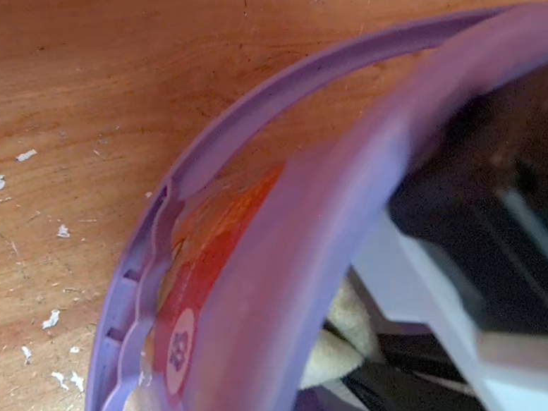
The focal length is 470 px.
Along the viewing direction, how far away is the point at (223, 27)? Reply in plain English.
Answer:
Seen from the camera, the point at (223, 27) lies at a depth of 11.2 inches.
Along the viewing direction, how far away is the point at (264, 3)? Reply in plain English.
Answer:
Seen from the camera, the point at (264, 3) lies at a depth of 11.7 inches.
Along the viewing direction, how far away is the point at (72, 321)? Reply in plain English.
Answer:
Seen from the camera, the point at (72, 321) lies at a depth of 9.9 inches.
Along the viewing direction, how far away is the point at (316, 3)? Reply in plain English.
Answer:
Seen from the camera, the point at (316, 3) lies at a depth of 12.2 inches.
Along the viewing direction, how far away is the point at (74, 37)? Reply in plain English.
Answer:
Seen from the camera, the point at (74, 37) lies at a depth of 9.9 inches.
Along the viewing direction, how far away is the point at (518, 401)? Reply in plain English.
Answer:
Seen from the camera, the point at (518, 401) lies at a depth of 3.3 inches.
